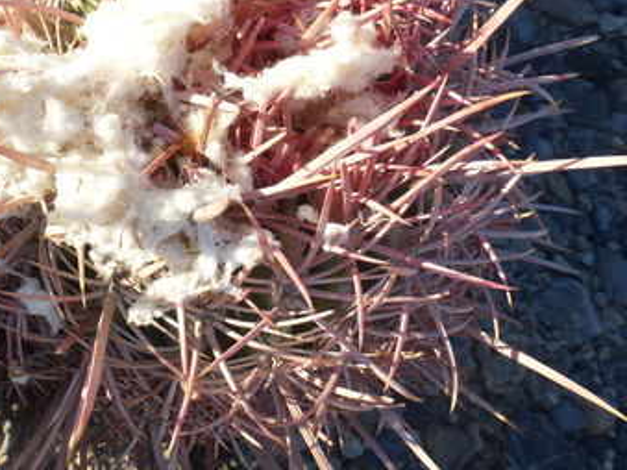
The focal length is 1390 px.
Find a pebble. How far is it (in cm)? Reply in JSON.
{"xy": [568, 311], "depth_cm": 53.4}
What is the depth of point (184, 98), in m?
0.311
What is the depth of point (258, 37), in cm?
32.4
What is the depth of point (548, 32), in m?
0.595
